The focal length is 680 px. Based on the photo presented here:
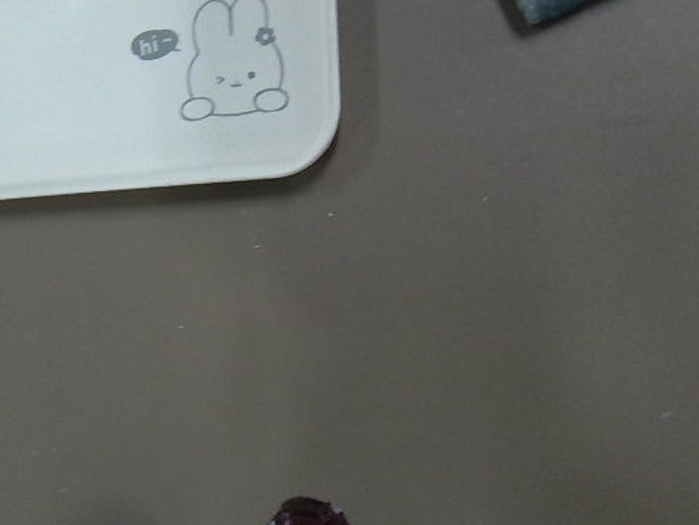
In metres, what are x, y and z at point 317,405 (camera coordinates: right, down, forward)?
(-0.016, 0.071, 0.337)

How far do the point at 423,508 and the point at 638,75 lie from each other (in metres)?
0.219

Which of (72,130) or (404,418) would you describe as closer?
(404,418)

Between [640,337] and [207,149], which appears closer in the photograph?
[640,337]

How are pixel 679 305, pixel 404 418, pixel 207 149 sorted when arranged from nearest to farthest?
1. pixel 679 305
2. pixel 404 418
3. pixel 207 149

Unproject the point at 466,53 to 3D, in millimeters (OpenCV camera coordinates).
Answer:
(55, -98, 327)

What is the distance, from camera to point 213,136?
35.2 cm

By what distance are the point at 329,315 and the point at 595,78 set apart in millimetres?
163

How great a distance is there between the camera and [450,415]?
32.2 cm

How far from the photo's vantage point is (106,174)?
1.198 ft

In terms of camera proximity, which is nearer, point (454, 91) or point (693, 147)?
point (693, 147)

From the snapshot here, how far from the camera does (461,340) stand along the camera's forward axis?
32.2 cm

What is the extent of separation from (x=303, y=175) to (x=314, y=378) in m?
0.102

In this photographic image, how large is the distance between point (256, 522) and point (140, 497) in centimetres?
6.7

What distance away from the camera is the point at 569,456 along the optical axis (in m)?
0.310

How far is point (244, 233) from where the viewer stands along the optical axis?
349 mm

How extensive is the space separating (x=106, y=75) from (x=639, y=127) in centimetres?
27.1

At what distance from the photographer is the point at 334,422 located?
335 mm

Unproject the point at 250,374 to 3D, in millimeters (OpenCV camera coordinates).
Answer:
(-51, 57, 345)

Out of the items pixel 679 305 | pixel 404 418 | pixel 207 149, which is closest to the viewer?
pixel 679 305

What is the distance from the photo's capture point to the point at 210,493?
1.142ft

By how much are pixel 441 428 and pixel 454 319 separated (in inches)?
2.04

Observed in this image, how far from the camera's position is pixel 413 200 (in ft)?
1.083
